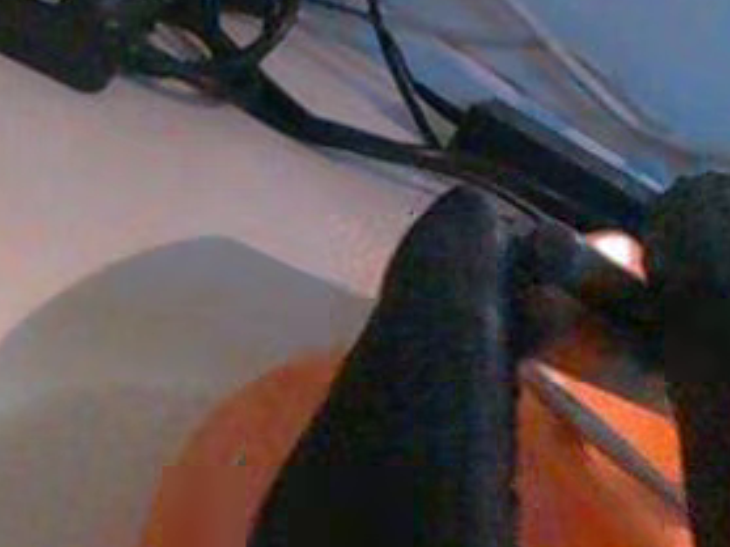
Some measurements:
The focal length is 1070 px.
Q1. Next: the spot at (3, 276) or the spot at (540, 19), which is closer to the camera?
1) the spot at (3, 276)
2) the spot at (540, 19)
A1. 1

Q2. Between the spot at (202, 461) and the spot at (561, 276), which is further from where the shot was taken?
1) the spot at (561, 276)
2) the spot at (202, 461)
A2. 2

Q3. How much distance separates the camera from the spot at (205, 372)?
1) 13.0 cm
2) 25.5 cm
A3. 2

